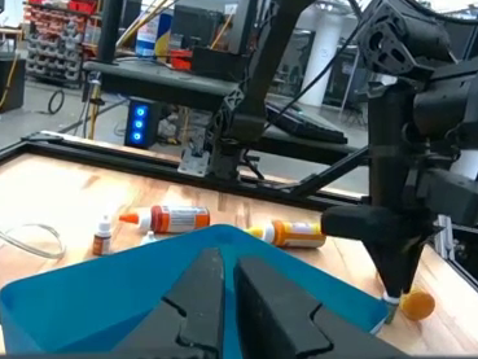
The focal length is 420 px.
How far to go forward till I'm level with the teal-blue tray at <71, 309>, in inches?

7.3 in.

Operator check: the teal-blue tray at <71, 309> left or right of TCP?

From what I can see, left.

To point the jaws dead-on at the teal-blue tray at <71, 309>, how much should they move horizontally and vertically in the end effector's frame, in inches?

It's 4.3 in left and 5.7 in down in the gripper's frame.

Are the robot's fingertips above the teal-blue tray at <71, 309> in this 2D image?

Yes.

